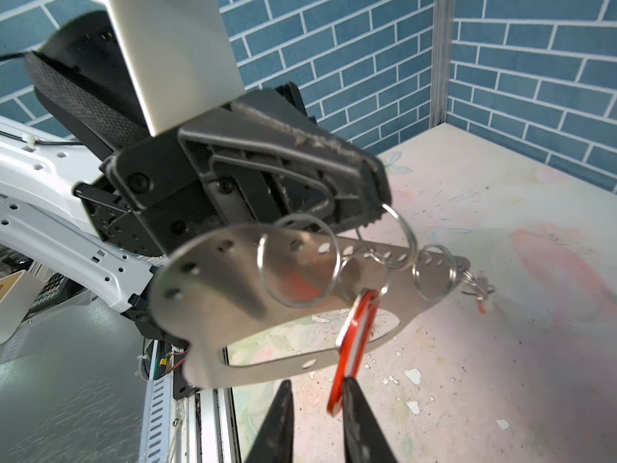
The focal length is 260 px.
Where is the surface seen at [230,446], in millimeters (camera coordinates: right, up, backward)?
(-105, -273, -344)

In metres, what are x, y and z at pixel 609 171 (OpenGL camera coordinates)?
(0.539, 0.101, -0.456)

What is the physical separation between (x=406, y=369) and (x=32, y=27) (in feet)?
2.44

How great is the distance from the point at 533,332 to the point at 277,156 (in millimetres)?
424

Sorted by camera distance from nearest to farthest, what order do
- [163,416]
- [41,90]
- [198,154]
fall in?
[198,154] < [41,90] < [163,416]

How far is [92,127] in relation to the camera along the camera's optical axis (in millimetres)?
139

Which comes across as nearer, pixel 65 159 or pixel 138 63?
pixel 138 63

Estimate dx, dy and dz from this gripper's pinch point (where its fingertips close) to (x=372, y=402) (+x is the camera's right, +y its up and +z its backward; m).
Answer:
(0.083, -0.155, -0.238)

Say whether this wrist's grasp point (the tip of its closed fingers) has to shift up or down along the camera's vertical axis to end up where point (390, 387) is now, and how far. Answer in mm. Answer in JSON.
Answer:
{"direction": "down", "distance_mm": 140}

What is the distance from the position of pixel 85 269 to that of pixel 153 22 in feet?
1.05

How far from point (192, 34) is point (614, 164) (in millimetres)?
674

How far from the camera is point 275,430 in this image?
67 millimetres

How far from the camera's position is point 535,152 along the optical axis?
56.5 centimetres

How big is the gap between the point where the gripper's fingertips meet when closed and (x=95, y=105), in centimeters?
16.0

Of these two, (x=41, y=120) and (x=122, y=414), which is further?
(x=41, y=120)

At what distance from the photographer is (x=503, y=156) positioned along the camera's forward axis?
578 millimetres

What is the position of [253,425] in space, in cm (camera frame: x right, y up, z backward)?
(-7.6, -25.2, -35.3)

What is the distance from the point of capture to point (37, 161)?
0.21m

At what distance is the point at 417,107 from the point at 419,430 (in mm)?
739

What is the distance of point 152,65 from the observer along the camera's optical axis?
102 millimetres

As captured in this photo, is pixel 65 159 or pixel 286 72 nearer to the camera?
pixel 65 159

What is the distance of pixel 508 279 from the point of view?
390 mm

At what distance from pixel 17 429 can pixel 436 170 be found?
37.07 inches

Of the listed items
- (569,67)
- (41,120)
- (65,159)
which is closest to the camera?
(65,159)

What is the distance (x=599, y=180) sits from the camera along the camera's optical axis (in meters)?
0.47

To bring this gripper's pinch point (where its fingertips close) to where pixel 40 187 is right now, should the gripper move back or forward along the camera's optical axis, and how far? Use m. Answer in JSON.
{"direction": "forward", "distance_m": 0.111}

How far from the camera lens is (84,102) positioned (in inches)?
5.24
